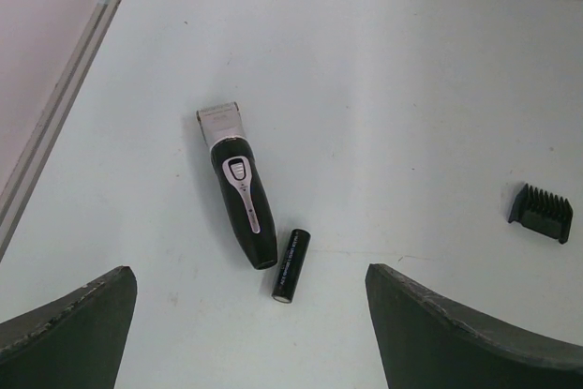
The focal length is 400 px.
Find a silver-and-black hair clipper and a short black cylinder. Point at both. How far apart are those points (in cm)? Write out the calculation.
Silver-and-black hair clipper: at (232, 164), depth: about 36.8 cm
Short black cylinder: at (296, 247), depth: about 35.7 cm
Difference across the image: about 9.4 cm
Depth difference = 36.8 - 35.7 = 1.1 cm
Total distance = sqrt(difference across the image^2 + depth difference^2) = sqrt(9.4^2 + 1.1^2) = 9.5 cm
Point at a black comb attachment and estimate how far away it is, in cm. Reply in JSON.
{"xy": [542, 211], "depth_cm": 37.3}
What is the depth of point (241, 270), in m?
0.365
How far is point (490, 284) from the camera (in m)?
0.353
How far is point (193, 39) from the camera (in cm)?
49.8
